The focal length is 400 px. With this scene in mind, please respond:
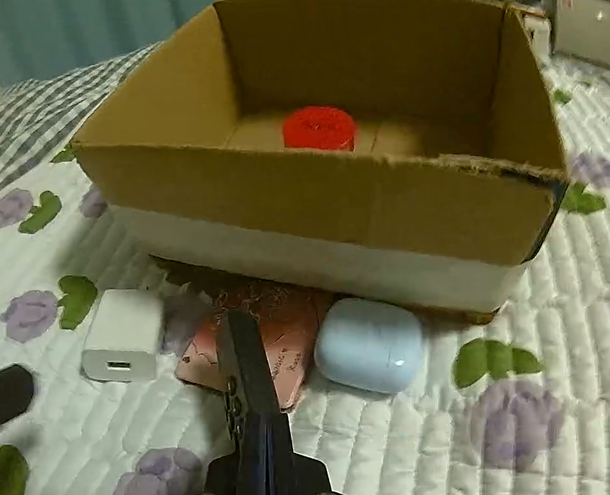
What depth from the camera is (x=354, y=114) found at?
12.40 inches

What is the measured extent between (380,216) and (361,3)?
189mm

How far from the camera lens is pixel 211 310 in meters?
0.217

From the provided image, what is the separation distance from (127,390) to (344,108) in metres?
0.267

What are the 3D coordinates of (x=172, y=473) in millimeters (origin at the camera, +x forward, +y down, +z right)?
(140, 93, -55)

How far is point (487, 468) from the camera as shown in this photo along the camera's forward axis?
0.434ft

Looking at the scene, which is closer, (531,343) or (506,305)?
(531,343)

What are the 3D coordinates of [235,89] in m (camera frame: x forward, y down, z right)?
(0.319, -0.138, -0.056)

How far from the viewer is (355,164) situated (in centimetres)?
13.2

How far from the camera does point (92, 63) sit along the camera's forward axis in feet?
3.455

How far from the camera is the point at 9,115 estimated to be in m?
0.368

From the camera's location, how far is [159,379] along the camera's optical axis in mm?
184

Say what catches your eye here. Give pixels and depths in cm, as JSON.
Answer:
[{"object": "white charger", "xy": [122, 336], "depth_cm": 18.8}, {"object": "pale blue earbud case", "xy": [369, 344], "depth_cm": 17.2}, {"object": "pink patterned card", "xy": [296, 339], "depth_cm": 19.0}, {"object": "open cardboard box", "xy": [329, 198], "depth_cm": 14.8}]

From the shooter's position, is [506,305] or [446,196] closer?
[446,196]

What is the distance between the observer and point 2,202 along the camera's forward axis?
0.820 feet

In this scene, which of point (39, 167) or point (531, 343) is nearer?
point (531, 343)

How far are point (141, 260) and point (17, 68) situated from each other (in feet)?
3.109

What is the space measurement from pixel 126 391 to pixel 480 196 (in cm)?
18.3
